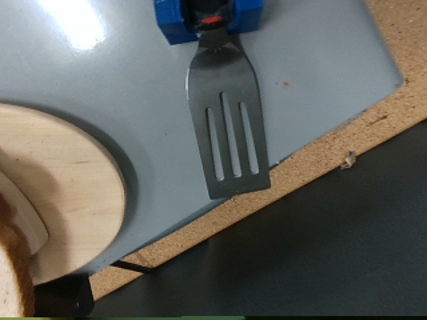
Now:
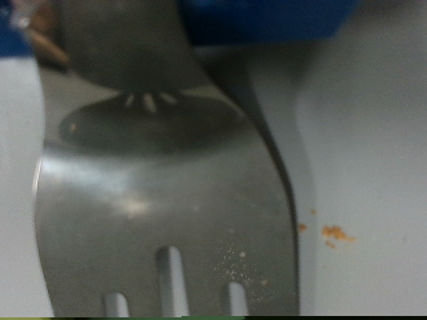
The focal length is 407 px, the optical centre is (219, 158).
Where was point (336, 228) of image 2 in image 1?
[287, 82]
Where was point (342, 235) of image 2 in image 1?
[289, 84]
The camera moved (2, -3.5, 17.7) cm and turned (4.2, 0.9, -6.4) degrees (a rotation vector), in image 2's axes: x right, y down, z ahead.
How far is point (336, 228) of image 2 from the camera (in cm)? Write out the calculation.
Match in image 1: (287, 82)
Lens distortion: small
Corrected for the turn = (287, 82) rotated by (-4.2, -0.9, 6.4) degrees = (286, 120)
Disparity in y = 120 - 228 = -108 px
Pixels from centre = 120 - 158 = -38 px
Depth = (focal length * move down - pixels from centre * move ahead) / disparity = (407 * (-3.5) - (-38) * 17.7) / (-108) = (-1424.5 - (-672.6)) / (-108) = -751.9 / (-108) = 7.0 cm
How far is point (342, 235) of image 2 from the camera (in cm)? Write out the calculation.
Match in image 1: (289, 84)
Lens distortion: small
Corrected for the turn = (289, 84) rotated by (-4.2, -0.9, 6.4) degrees = (288, 122)
Disparity in y = 122 - 235 = -113 px
Pixels from centre = 122 - 158 = -36 px
Depth = (focal length * move down - pixels from centre * move ahead) / disparity = (407 * (-3.5) - (-36) * 17.7) / (-113) = (-1424.5 - (-637.2)) / (-113) = -787.3 / (-113) = 7.0 cm
